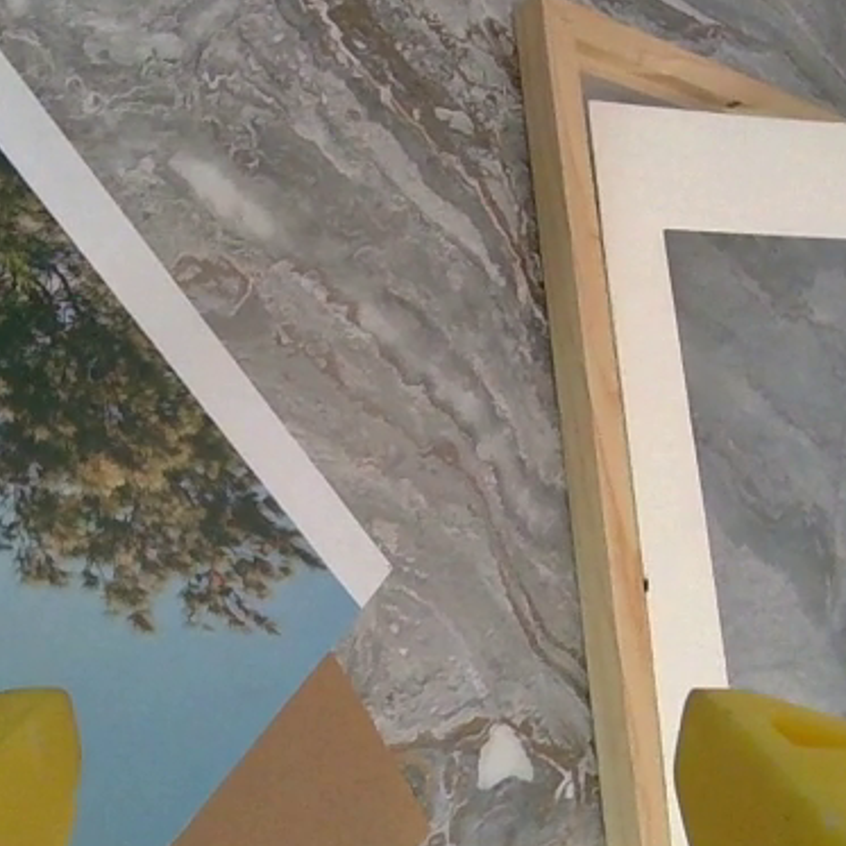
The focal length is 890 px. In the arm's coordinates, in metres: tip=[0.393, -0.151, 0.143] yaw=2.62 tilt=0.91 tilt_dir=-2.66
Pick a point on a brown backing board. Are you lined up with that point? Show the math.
Brown backing board: at (275, 824)
Going straight down, the gripper lands at: (52, 700)
Error right in the picture ≈ 0.057 m
Error up in the picture ≈ -0.031 m
Picture right, in the arm's axes = (cos(yaw), sin(yaw)) = (cos(2.62), sin(2.62)) = (-0.867, 0.498)
Picture up, in the arm's axes = (-sin(yaw), cos(yaw)) = (-0.498, -0.867)
Move = error right × picture right + error up × picture up = 0.057 × (-0.867, 0.498) + (-0.031) × (-0.498, -0.867) = (-0.034, 0.055) m
Target = tip + move = (0.393, -0.151) + (-0.034, 0.055) = (0.359, -0.096) m
Length of the move = √((-0.034)² + 0.055²) = 0.065 m
Lined up (within 0.02 m)? 0.065 ≥ 0.02, so no
